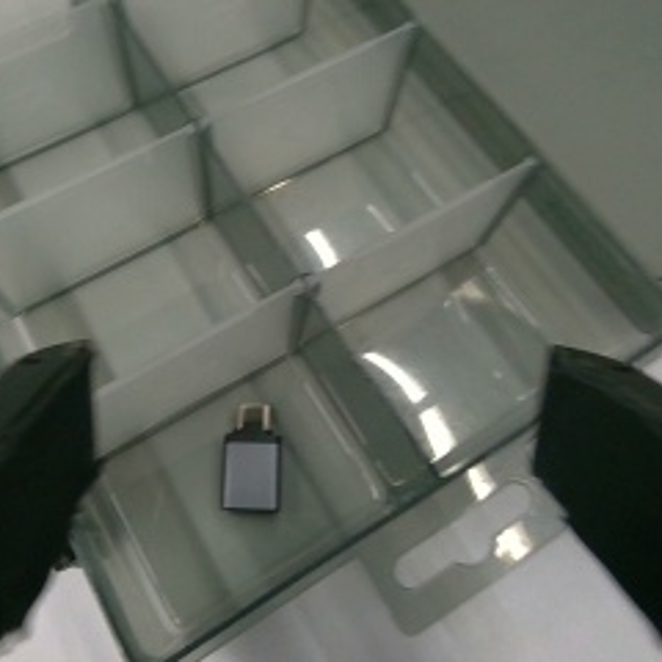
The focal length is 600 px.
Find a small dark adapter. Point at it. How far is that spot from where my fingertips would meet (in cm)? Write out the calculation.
Where the fingertips would meet: at (303, 365), depth ≈ 11.2 cm
Small dark adapter: at (244, 462), depth ≈ 14.7 cm
Forward = object depth - fingertip depth = 14.7 - 11.2 = 3.5 cm
Right of the fingertips ≈ -1.2 cm
Down from the fingertips ≈ 2.6 cm
Distance = √(forward² + right² + down²) = √(3.5² + (-1.2)² + 2.6²) = 4.5 cm
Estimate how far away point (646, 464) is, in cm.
6.8
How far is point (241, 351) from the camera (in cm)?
14.2
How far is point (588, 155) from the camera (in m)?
0.19
